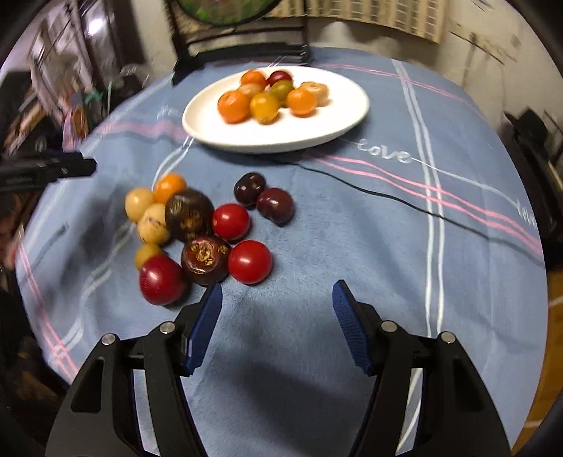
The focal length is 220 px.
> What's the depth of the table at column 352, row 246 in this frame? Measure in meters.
Approximately 0.166 m
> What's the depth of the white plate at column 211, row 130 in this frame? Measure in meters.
Approximately 0.260 m
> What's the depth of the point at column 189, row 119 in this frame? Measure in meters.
Approximately 0.248 m
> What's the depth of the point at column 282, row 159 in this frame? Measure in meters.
Approximately 0.224 m
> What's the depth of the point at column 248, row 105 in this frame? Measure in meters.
Approximately 0.245 m
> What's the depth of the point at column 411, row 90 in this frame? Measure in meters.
Approximately 0.291 m
